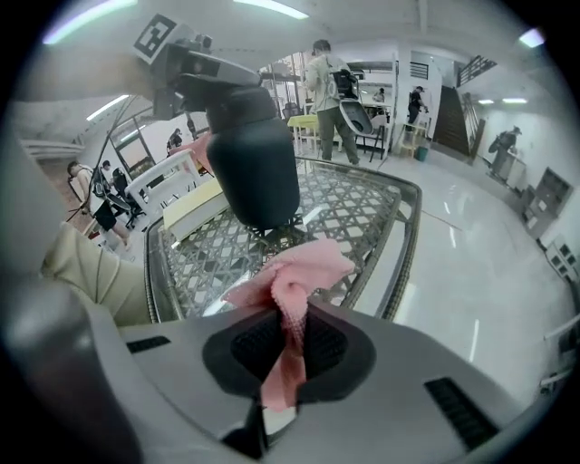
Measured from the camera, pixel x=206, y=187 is 35.2 cm away.
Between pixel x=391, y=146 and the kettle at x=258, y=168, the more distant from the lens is pixel x=391, y=146.
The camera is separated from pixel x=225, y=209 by 33.7 cm.
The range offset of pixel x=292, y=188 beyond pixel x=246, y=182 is 4.1 cm.
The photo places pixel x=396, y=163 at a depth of 195.0 cm.
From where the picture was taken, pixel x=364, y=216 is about 25.9 cm away.
